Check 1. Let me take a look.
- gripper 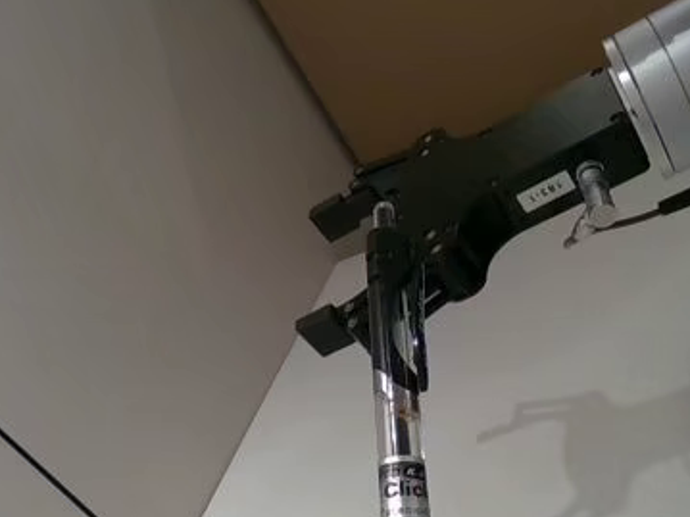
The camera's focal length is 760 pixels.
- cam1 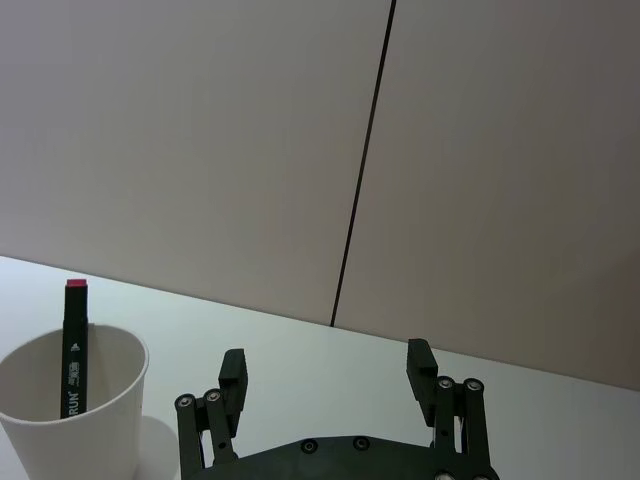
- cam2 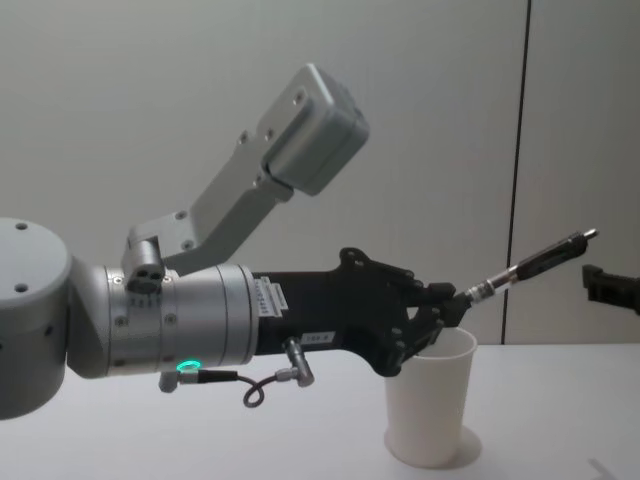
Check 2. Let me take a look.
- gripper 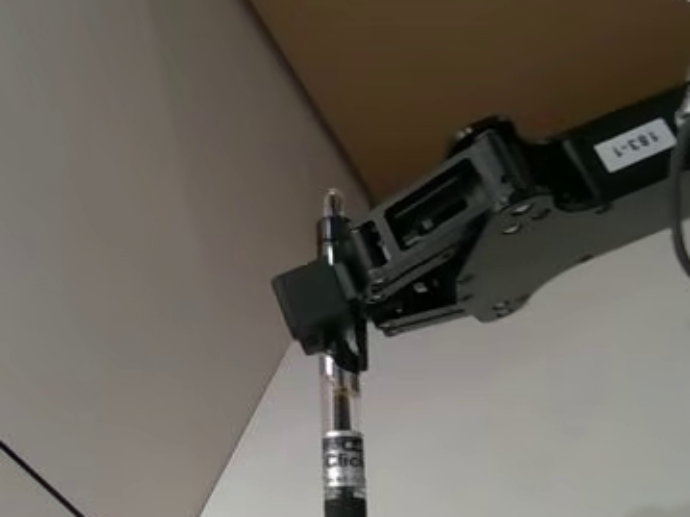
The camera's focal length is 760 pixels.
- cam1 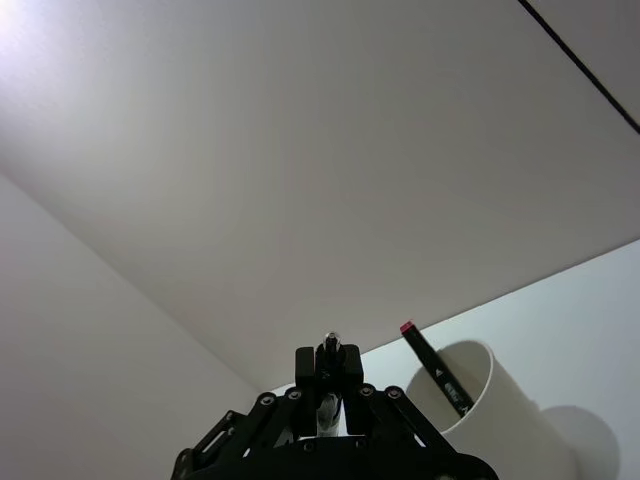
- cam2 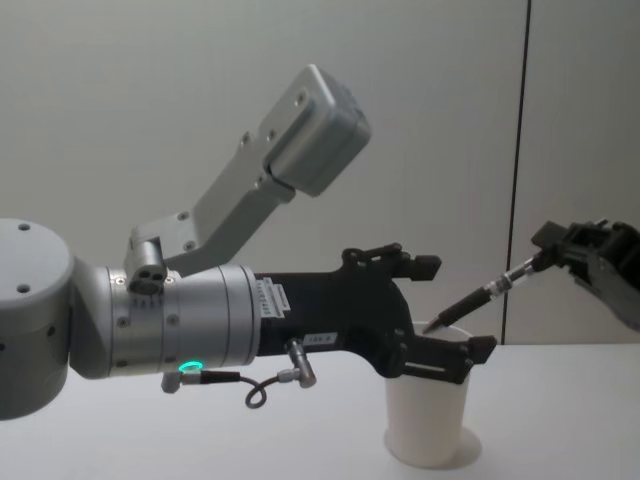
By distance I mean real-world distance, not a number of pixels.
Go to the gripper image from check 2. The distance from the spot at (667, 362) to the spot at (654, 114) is 0.31m.
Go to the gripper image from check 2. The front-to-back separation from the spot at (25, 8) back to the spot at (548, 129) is 0.15m.
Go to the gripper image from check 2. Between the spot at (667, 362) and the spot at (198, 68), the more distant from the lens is the spot at (198, 68).
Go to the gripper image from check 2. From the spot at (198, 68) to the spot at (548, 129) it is 0.35m.
